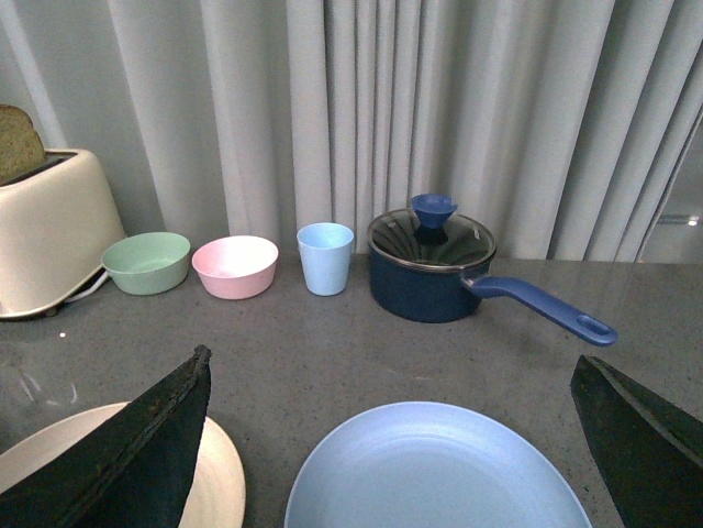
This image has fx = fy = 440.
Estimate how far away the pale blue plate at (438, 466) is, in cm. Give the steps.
True span ≈ 20.1 cm
Edges: (303, 464), (551, 464)
Span in pixels = 551 - 303 = 248 px
Depth = focal length × true span / span in pixels = 440 × 20.1 / 248 = 35.7 cm
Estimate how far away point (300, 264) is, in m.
0.67
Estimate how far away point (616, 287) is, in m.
0.63
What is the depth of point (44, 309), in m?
0.54
